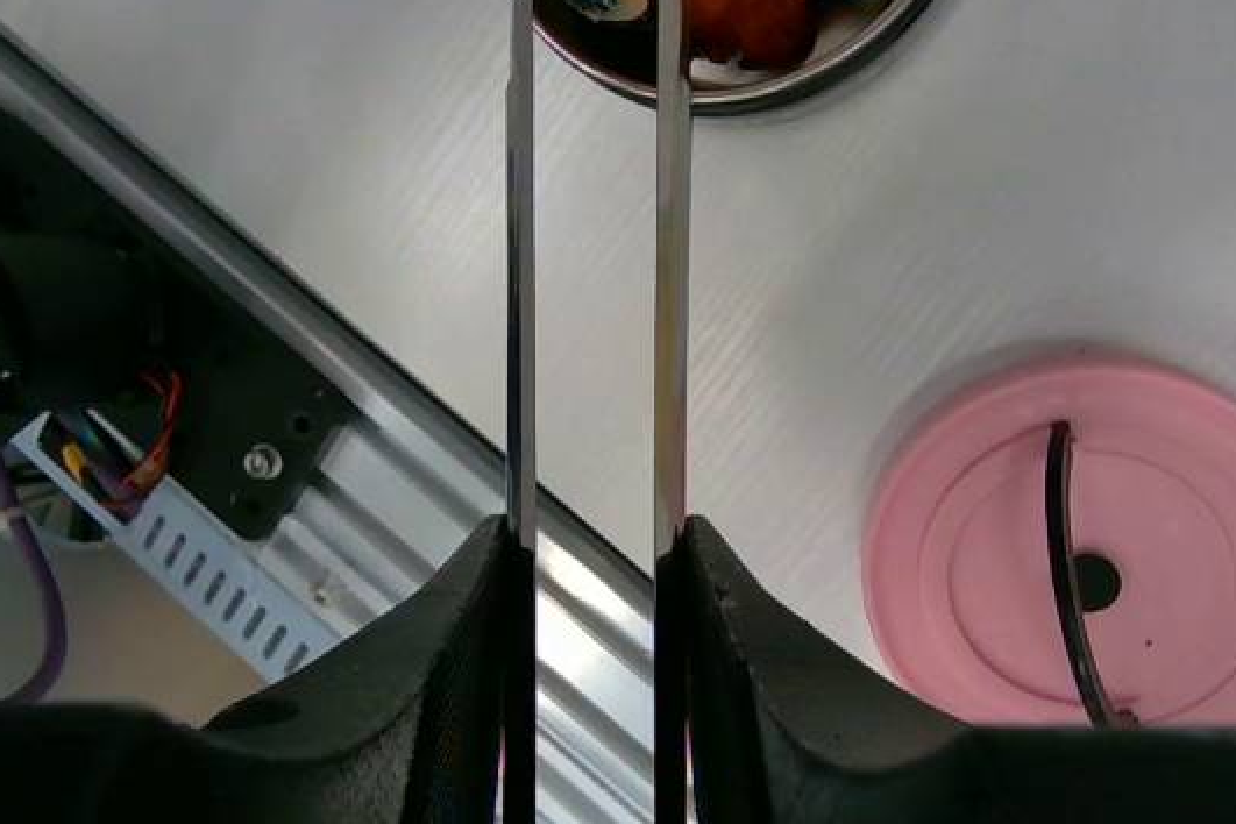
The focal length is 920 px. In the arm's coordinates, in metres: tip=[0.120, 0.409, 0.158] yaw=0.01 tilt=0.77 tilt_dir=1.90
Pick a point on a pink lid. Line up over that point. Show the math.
Pink lid: at (1211, 522)
Spot straight below the gripper: (736, 404)
Gap right in the image ≈ 0.131 m
Gap up in the image ≈ -0.023 m
Image right, in the arm's axes = (cos(yaw), sin(yaw)) = (cos(0.01), sin(0.01)) = (1.000, 0.010)
Image up, in the arm's axes = (-sin(yaw), cos(yaw)) = (-0.010, 1.000)
Move = gap right × image right + gap up × image up = 0.131 × (1.000, 0.010) + (-0.023) × (-0.010, 1.000) = (0.131, -0.022) m
Target = tip + move = (0.120, 0.409) + (0.131, -0.022) = (0.251, 0.387) m
Length of the move = √(0.131² + (-0.022)²) = 0.133 m
Already lined up (within 0.02 m)? 0.133 ≥ 0.02, so no
